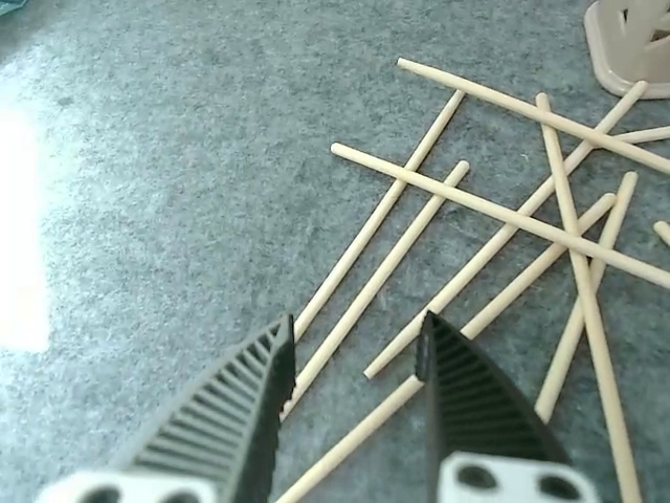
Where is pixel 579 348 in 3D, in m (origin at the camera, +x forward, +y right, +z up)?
(0.186, 0.096, -0.038)

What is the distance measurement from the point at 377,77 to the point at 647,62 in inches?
5.07

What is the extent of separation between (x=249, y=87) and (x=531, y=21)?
6.47 inches

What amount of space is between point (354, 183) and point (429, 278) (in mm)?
62

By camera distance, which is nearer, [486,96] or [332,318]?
[332,318]

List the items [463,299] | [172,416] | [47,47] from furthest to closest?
[47,47] → [463,299] → [172,416]

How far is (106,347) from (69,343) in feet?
0.06

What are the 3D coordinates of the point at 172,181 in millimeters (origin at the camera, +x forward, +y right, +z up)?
(251, -85, 37)

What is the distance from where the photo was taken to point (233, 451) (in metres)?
0.08

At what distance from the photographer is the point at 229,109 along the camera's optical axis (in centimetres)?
26.9

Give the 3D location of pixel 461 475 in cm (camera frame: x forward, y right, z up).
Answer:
(7.4, 2.0, -3.5)

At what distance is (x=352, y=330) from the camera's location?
0.662 ft

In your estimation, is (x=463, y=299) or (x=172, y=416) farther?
(x=463, y=299)

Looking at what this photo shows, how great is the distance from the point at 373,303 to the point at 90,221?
15.4cm

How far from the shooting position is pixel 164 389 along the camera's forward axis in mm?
202

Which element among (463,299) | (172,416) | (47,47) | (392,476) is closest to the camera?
(172,416)

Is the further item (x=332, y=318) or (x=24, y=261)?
(x=24, y=261)

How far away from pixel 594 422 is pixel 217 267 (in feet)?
0.55

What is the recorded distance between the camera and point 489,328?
194 millimetres

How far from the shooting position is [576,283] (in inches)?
7.78

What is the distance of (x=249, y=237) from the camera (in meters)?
0.23

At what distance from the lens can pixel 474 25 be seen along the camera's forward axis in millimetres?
273

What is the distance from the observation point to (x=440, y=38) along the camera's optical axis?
0.891ft
